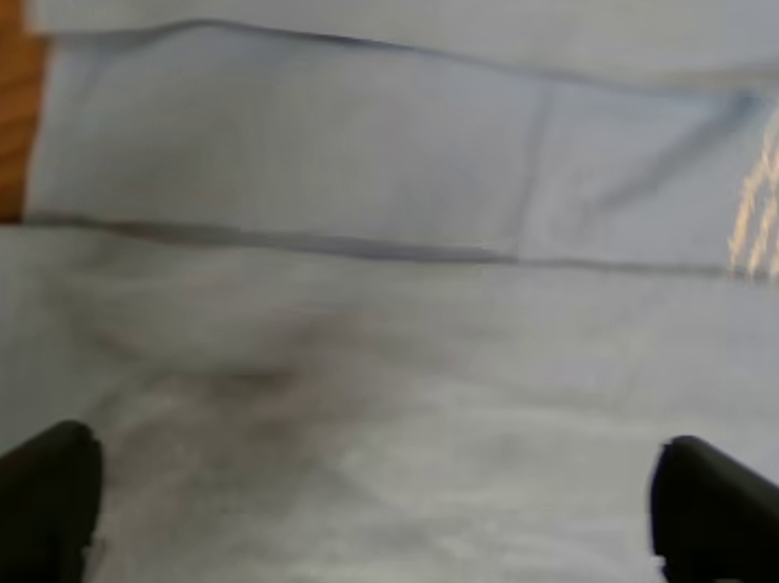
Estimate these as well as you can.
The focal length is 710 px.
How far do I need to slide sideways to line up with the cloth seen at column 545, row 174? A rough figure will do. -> For the cloth seen at column 545, row 174: 6 cm to the right.
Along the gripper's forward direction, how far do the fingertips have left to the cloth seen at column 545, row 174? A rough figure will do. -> Still 16 cm.
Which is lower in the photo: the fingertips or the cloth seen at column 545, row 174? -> The fingertips are lower in the photo.
